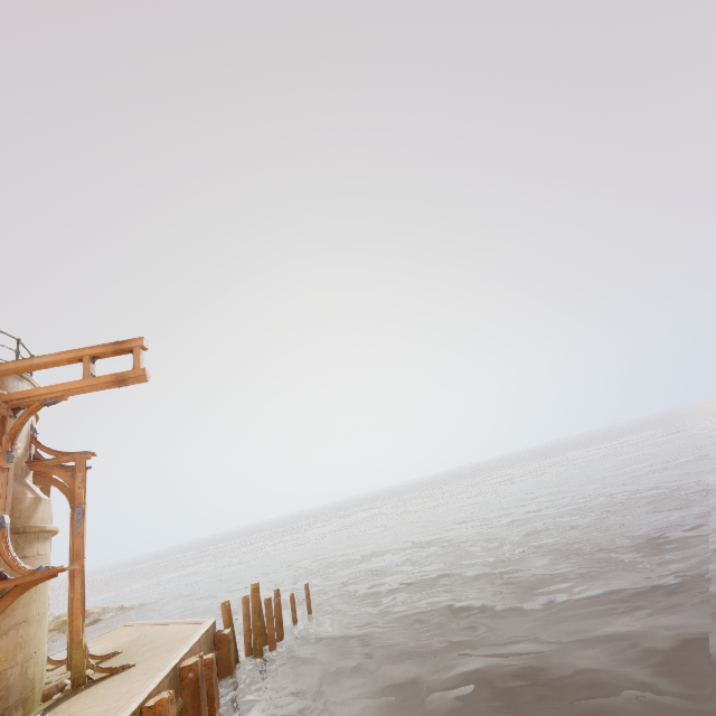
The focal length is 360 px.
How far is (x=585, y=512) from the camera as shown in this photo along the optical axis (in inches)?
886

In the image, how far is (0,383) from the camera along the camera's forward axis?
8.18 m

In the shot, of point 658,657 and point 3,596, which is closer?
point 3,596

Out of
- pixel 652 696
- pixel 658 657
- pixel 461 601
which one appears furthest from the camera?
pixel 461 601

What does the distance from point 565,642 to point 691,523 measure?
11.0 metres

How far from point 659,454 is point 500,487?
21068 mm

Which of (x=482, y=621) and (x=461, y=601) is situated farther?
(x=461, y=601)

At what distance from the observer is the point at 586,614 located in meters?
10.1

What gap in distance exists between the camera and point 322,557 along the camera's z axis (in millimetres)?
33938

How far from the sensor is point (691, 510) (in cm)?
1695

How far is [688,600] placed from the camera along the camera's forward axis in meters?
9.38

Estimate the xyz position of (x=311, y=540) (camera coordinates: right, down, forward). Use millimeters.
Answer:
(-6914, 27239, 53312)

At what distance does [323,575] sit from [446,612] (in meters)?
15.1

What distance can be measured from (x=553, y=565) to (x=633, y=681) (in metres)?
8.44

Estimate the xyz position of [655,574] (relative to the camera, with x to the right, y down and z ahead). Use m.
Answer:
(9.45, 6.89, 11.39)

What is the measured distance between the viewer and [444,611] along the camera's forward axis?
13078mm

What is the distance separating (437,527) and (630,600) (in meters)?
24.4

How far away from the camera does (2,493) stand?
21.9ft

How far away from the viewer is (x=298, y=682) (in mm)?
10727

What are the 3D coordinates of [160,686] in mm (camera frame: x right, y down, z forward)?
(-3740, 6220, 6781)

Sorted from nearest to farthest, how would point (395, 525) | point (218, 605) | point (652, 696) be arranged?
point (652, 696) < point (218, 605) < point (395, 525)

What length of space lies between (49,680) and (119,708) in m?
3.30
